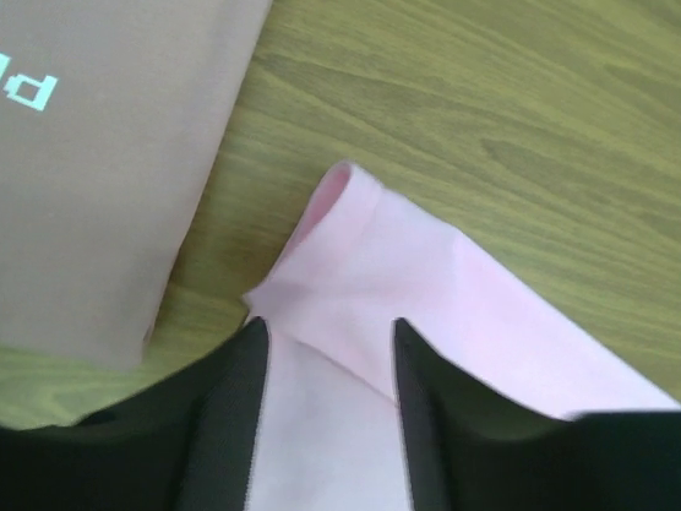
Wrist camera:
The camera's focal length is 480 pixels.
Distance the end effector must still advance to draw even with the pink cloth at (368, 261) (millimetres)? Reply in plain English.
Around 65 mm to go.
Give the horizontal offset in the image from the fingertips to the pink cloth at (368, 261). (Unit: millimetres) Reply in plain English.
Probably 15 mm to the right.
